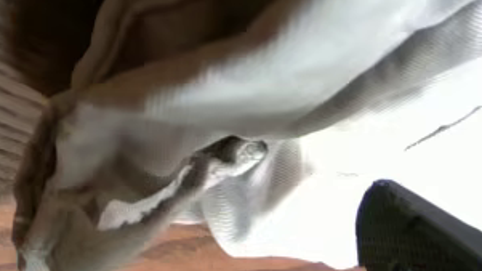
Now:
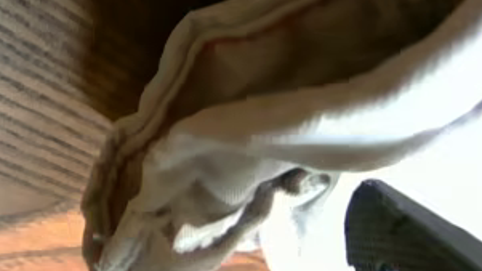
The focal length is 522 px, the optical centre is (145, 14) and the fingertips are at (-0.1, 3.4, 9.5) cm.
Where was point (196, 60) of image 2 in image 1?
[127, 32]
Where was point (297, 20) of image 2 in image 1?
out of view
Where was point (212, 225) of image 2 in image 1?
[145, 200]
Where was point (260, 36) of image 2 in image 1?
[188, 3]
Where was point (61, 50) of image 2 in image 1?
out of view
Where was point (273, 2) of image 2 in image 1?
out of view
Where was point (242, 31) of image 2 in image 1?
out of view
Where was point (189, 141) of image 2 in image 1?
[94, 112]
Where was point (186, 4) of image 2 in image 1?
out of view
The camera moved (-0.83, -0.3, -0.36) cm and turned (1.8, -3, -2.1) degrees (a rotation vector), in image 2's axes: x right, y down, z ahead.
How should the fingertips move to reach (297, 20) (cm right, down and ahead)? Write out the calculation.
Match in image 1: out of view, so can't triangulate
Depth by eye ≈ 8.3 cm
Right of the camera = (x - centre x) * depth / focal length = (297 - 145) * 8.3 / 522 = 2.4 cm
Down from the camera = (y - centre y) * depth / focal length = (20 - 14) * 8.3 / 522 = 0.1 cm
From the fingertips = (right, down, depth) - fingertips = (2.4, 0.1, 8.3) - (-0.1, 3.4, 9.5) = (2.5, -3.3, -1.2) cm
Would closing now pinch that exact spot? no
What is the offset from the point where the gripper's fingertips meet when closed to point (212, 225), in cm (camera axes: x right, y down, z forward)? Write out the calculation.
Match in image 1: (145, 200)
Lens distortion: small
Corrected for the turn = (145, 200) rotated by (-1.8, 3, 2.1) degrees = (165, 219)
Shift in x = 165 - 212 = -47 px
Pixels from centre = 165 - 145 = 20 px
Depth = (focal length * move right - pixels from centre * move ahead) / shift = (522 * (-0.83) - 20 * (-0.36)) / (-47) = (-433.26 - (-7.2)) / (-47) = -426.06 / (-47) = 9.1 cm
Right of the camera = (x - centre x) * depth / focal length = (212 - 145) * 9.1 / 522 = 1.2 cm
Down from the camera = (y - centre y) * depth / focal length = (225 - 14) * 9.1 / 522 = 3.7 cm
From the fingertips = (right, down, depth) - fingertips = (1.2, 3.7, 9.1) - (-0.1, 3.4, 9.5) = (1.3, 0.3, -0.4) cm
Would closing now pinch that exact spot? yes
